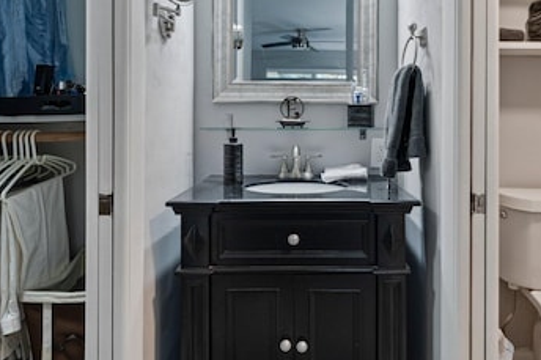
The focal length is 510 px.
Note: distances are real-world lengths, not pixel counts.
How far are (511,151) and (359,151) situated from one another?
687 millimetres

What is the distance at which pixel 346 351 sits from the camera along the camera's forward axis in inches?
68.9

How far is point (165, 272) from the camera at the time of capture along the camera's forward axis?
1878 millimetres

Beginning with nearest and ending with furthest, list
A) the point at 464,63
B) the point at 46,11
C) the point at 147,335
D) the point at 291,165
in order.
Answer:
the point at 464,63, the point at 147,335, the point at 46,11, the point at 291,165

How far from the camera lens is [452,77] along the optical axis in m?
1.37

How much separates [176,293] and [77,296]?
456 millimetres

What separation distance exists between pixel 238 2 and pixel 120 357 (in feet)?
5.26

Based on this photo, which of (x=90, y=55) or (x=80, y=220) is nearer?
(x=90, y=55)

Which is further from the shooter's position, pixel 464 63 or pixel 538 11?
pixel 538 11

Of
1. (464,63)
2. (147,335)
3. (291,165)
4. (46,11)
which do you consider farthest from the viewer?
(291,165)

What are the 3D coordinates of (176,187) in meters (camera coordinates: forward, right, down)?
(2.03, -0.37, 0.03)

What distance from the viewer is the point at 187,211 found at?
1727 millimetres

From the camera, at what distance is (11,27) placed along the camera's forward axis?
1835 millimetres

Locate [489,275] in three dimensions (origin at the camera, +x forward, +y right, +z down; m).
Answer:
(1.38, 0.61, 0.26)

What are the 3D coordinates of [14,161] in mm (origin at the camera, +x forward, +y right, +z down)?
(1833, -892, -71)

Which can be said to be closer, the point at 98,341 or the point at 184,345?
the point at 98,341

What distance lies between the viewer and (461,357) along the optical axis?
1.40 metres

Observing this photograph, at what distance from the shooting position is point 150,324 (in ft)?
5.48

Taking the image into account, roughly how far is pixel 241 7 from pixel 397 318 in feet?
4.96

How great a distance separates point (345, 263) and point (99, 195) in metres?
0.83

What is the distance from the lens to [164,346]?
1.86 m

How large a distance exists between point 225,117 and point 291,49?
44cm

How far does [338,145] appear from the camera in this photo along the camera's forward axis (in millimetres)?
2350
